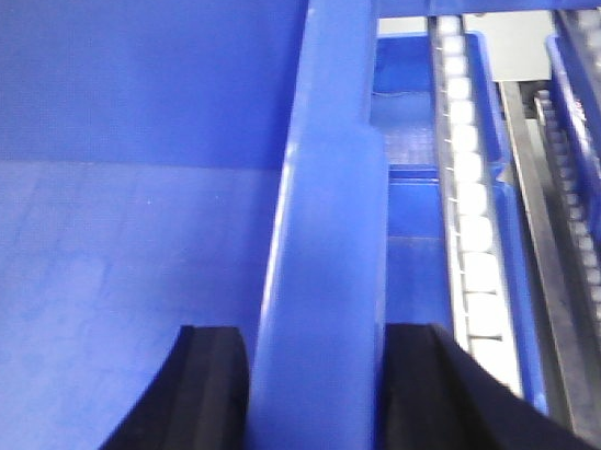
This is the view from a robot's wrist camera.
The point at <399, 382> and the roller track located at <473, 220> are 37 cm apart.
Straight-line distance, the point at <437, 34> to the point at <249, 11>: 42 cm.
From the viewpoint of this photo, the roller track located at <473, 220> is 44 cm away.
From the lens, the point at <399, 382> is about 9 cm away.
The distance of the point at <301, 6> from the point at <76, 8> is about 10 cm.
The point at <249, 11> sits 23 cm from the camera.
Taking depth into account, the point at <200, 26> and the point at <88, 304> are 16 cm apart.
